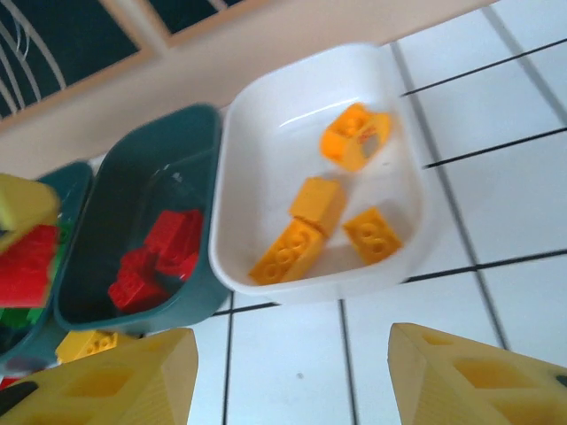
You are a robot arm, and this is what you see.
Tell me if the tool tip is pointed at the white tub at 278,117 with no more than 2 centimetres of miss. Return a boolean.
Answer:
true
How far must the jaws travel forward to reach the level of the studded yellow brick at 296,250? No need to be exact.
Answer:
roughly 18 centimetres
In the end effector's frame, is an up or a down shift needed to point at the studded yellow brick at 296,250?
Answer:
down
